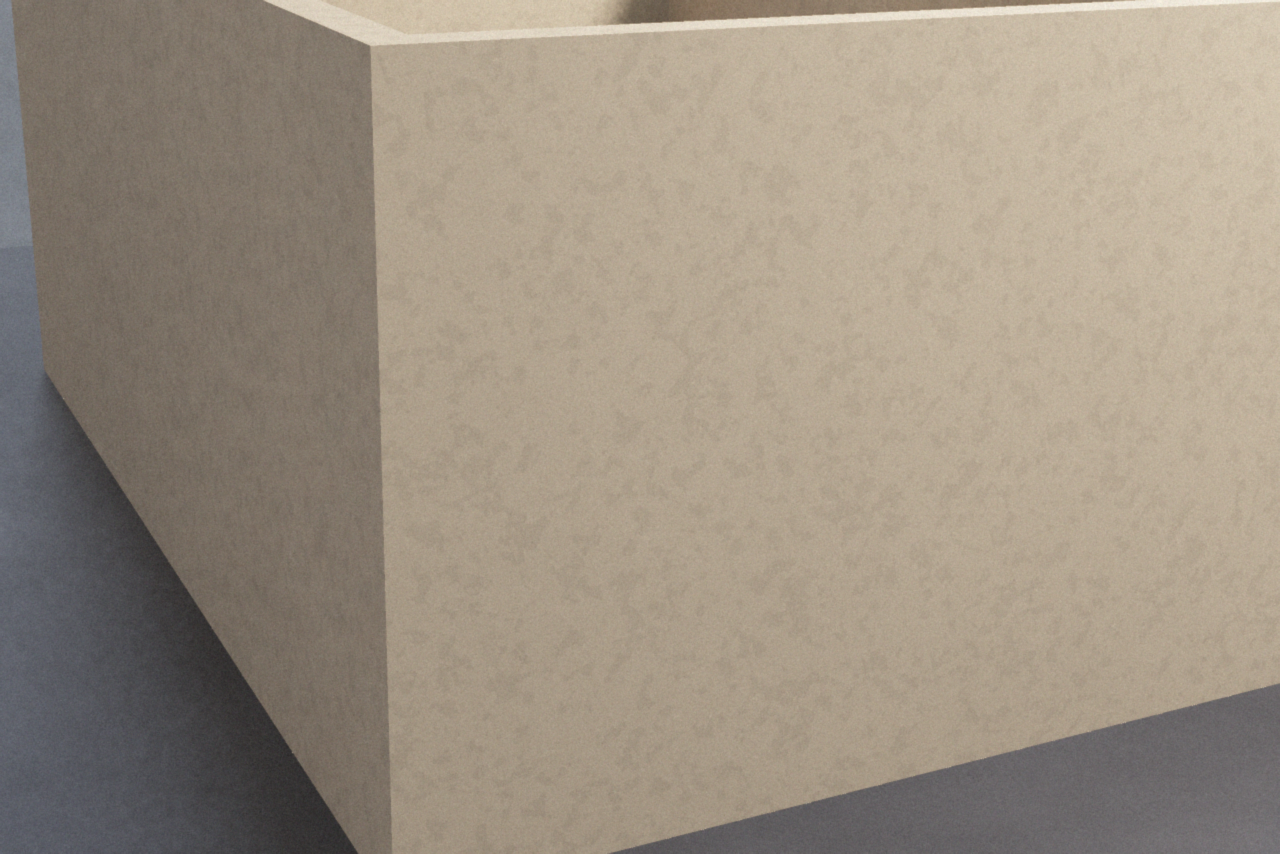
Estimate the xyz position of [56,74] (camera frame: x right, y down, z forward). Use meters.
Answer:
(-0.182, -0.110, 0.592)

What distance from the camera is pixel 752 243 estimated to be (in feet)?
1.20

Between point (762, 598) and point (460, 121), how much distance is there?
4.85 inches

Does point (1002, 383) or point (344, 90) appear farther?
point (1002, 383)

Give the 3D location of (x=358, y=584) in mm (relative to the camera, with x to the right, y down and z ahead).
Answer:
(-55, 31, 370)

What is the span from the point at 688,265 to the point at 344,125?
7.0 centimetres

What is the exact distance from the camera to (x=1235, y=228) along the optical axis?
423mm

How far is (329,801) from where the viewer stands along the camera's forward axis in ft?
1.35

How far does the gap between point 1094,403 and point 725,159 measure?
114mm

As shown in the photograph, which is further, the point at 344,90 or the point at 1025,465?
the point at 1025,465

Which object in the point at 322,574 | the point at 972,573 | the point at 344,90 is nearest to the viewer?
the point at 344,90

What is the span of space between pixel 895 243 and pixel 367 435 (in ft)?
0.37

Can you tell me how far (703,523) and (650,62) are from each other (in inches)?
3.71

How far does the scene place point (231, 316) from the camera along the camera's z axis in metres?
0.43

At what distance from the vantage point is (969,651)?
1.399 ft

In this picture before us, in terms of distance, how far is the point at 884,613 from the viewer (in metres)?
0.41

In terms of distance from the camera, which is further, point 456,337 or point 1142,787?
point 1142,787

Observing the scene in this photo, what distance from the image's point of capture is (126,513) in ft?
1.86

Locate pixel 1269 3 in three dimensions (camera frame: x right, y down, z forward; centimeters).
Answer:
(13.5, -9.1, 40.7)

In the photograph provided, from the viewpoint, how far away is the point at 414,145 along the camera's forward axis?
33.0 centimetres

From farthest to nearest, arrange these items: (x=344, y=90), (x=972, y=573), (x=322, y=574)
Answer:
(x=972, y=573)
(x=322, y=574)
(x=344, y=90)

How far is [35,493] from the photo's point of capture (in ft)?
1.91
